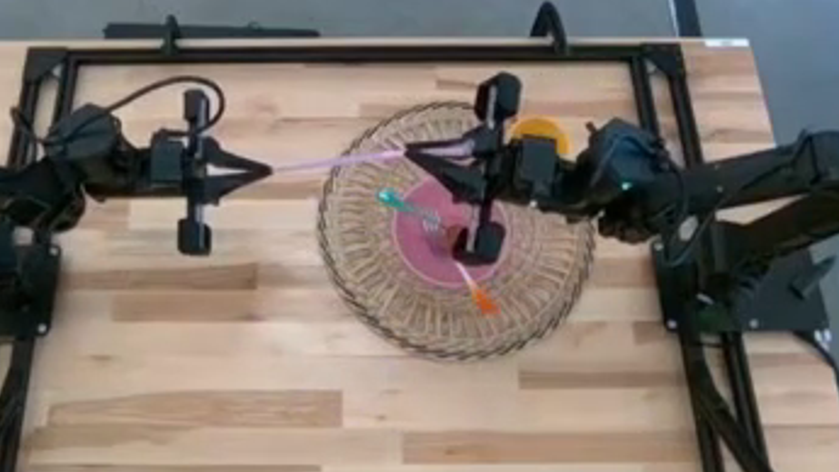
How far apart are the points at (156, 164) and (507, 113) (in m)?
0.356
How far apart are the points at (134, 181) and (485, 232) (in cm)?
37.7
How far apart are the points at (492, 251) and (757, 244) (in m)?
0.344
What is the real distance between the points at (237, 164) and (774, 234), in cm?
58.8
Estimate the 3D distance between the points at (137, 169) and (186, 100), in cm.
9.1
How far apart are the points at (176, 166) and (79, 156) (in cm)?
10.4
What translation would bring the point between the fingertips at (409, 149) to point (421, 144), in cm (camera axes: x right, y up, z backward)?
1.2, 0.5, 0.3
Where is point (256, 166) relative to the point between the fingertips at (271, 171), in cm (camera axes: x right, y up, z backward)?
-1.5, 0.5, 0.5
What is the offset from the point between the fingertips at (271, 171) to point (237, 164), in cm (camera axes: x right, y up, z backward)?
-3.6, 0.8, 0.5
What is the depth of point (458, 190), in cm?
78.6
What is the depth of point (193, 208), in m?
0.850
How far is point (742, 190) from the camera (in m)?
0.733
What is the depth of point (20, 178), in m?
0.824
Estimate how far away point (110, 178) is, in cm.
84.5
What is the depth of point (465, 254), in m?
0.755
